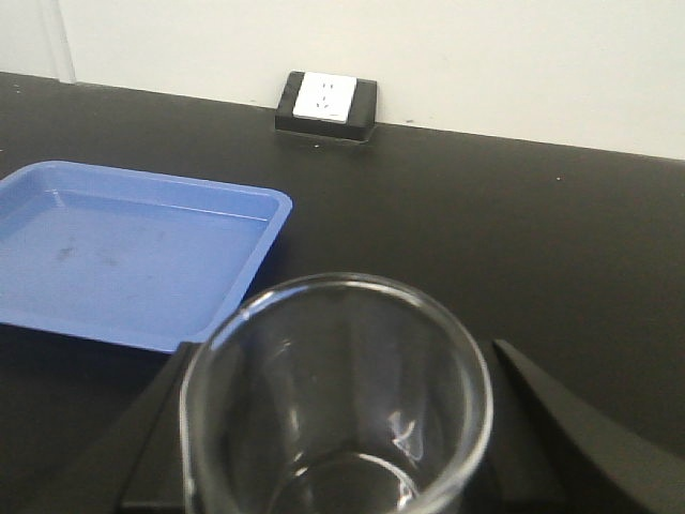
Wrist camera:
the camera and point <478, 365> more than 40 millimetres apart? yes
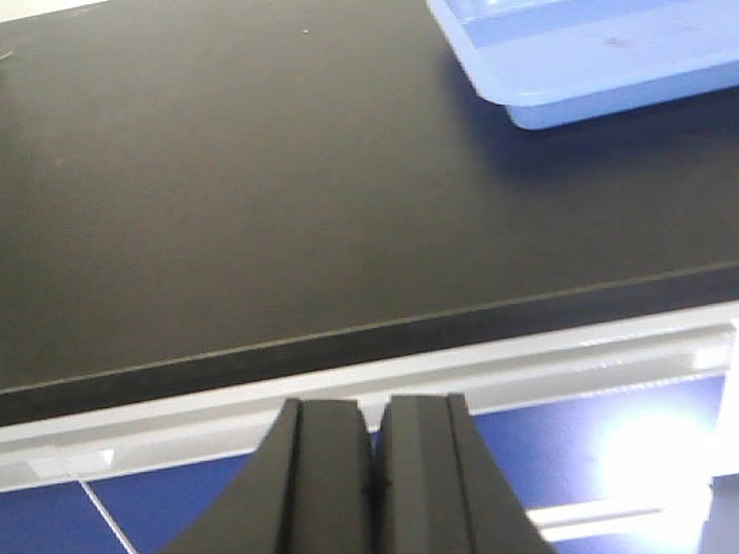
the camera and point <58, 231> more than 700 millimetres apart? no
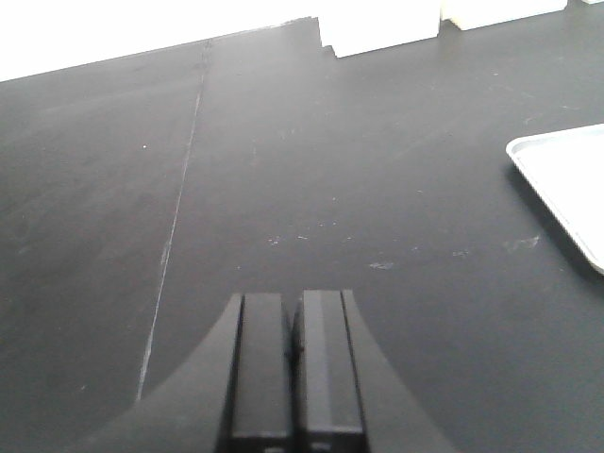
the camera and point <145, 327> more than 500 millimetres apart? no
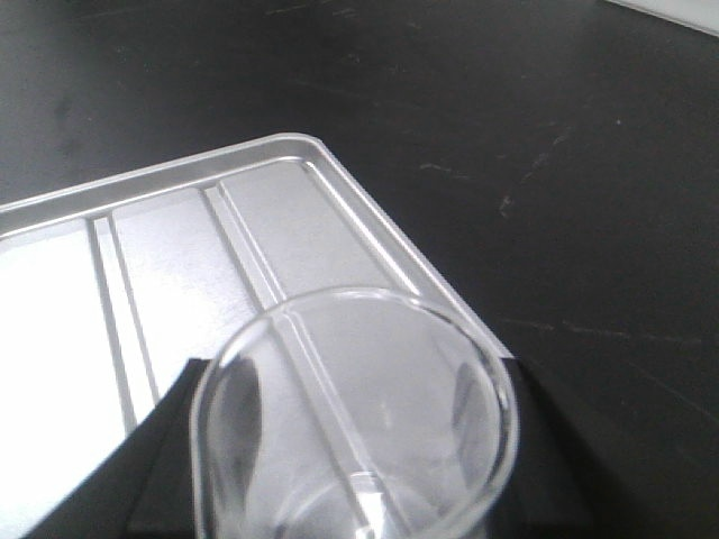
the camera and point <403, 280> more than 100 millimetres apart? yes
